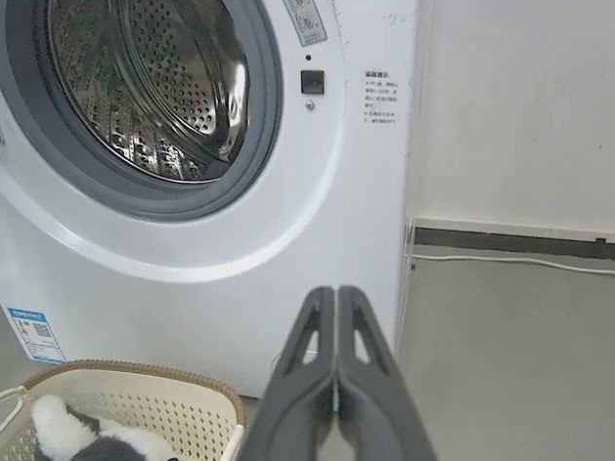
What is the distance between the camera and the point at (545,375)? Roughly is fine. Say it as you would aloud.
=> seventy-four centimetres
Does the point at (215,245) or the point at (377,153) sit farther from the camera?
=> the point at (215,245)
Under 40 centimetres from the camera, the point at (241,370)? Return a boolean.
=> false
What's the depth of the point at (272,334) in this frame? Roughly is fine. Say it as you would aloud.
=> sixty-two centimetres
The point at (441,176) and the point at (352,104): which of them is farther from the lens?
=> the point at (441,176)
